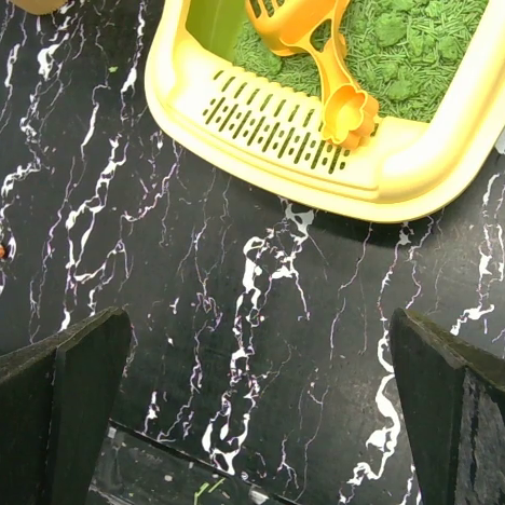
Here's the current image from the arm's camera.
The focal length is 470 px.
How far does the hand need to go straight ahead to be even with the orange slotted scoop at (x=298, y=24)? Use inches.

approximately 11.9 inches

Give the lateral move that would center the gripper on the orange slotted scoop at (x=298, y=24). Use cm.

right by 2.5 centimeters

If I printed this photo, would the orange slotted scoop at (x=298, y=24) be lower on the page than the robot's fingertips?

no

